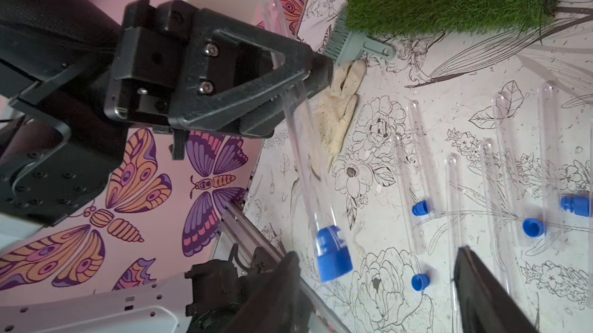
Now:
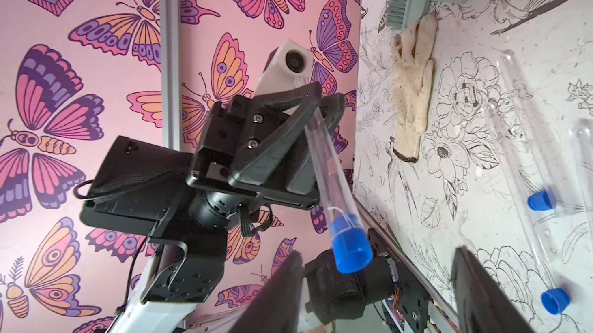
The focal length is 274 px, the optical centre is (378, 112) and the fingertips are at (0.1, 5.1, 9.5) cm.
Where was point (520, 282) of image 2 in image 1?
[397, 276]
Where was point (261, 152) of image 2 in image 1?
[221, 106]
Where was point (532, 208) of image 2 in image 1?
[414, 213]
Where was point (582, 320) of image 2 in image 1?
[435, 296]
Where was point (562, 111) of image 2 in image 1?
[442, 146]
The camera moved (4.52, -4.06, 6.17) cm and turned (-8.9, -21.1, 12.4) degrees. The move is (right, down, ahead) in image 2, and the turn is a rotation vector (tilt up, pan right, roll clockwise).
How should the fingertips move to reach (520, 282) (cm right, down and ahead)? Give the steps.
Same point in image 1: (397, 276)
Lens distortion: small
Corrected for the turn = (397, 276) rotated by (8.9, 21.1, -12.4) degrees = (533, 219)
Shift in y = 219 - 282 = -63 px
Pixels from centre = 219 - 112 = 107 px
Depth = (focal length * move down - pixels from centre * move ahead) / shift = (274 * (-4.06) - 107 * 6.17) / (-63) = (-1112.44 - 660.19) / (-63) = -1772.63 / (-63) = 28.1 cm
Right of the camera ~ 14.6 cm
Down from the camera ~ 16.4 cm
Offset = (right, down, depth) - fingertips = (14.6, 16.4, 28.1) - (0.1, 5.1, 9.5) = (14.5, 11.3, 18.6) cm
Is that point where the fingertips would close? no
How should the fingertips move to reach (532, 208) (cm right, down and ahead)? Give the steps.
Same point in image 1: (414, 213)
Lens distortion: small
Corrected for the turn = (414, 213) rotated by (8.9, 21.1, -12.4) degrees = (542, 155)
Shift in y = 155 - 208 = -53 px
Pixels from centre = 155 - 112 = 43 px
Depth = (focal length * move down - pixels from centre * move ahead) / shift = (274 * (-4.06) - 43 * 6.17) / (-53) = (-1112.44 - 265.31) / (-53) = -1377.75 / (-53) = 26.0 cm
Right of the camera ~ 14.7 cm
Down from the camera ~ 8.5 cm
Offset = (right, down, depth) - fingertips = (14.7, 8.5, 26.0) - (0.1, 5.1, 9.5) = (14.6, 3.4, 16.5) cm
Is that point where the fingertips would close? no
